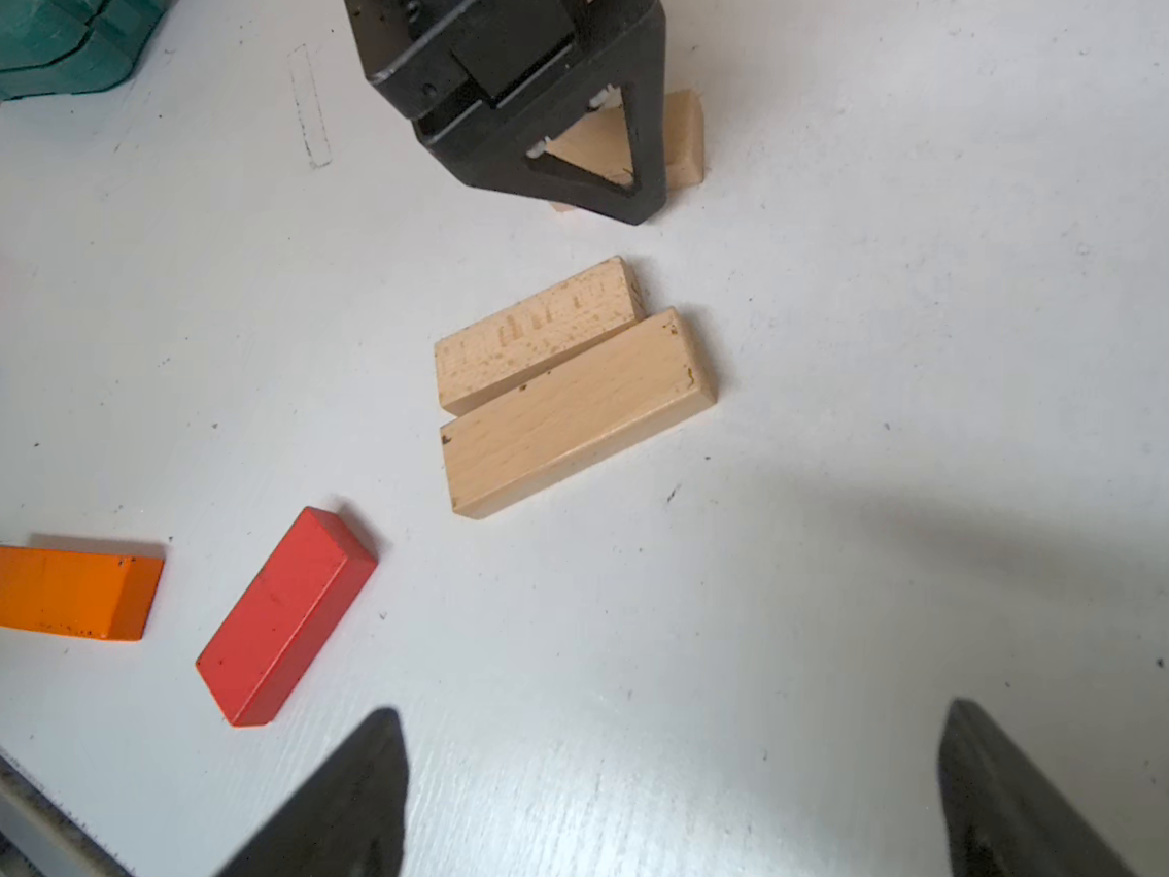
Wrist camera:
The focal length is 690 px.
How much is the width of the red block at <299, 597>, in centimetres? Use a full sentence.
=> Side to side, the width of the red block at <299, 597> is about 3.3 cm.
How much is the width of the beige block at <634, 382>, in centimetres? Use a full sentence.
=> Side to side, the width of the beige block at <634, 382> is about 3.2 cm.
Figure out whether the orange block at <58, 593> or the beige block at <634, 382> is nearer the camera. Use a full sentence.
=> In the depth comparison of the beige block at <634, 382> and the orange block at <58, 593>, the closer one is the beige block.
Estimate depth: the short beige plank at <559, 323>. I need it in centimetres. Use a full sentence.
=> The depth of the short beige plank at <559, 323> is 23.7 cm.
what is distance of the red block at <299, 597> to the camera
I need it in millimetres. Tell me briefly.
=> The depth of the red block at <299, 597> is 233 mm.
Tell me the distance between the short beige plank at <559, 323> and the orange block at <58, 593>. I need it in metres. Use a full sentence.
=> The short beige plank at <559, 323> and the orange block at <58, 593> are 0.233 m apart.
